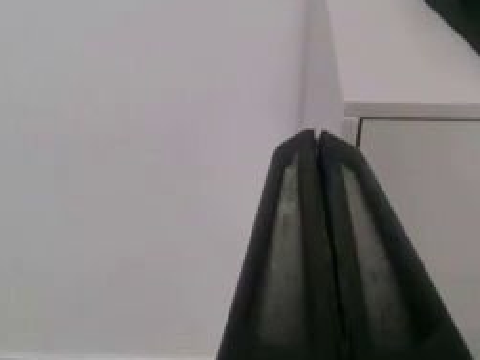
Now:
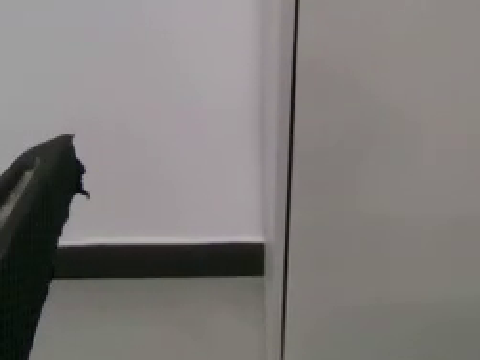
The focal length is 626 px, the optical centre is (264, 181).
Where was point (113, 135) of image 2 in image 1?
[150, 277]
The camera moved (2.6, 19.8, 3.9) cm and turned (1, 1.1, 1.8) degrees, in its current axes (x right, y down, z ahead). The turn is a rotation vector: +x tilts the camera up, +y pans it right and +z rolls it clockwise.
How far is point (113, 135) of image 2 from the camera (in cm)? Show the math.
Match in image 1: (150, 277)
Lens distortion: small
Without the rotation = (150, 277) rotated by (-1, -1.1, -1.8) degrees = (140, 292)
Parallax in y = 292 - 135 = 157 px
Pixels from centre = 292 - 181 = 111 px
Depth = (focal length × move down - pixels from centre × move ahead) / parallax = (626 × 19.8 - 111 × 3.9) / 157 = (12394.8 - 432.9) / 157 = 11961.9 / 157 = 76.2 cm
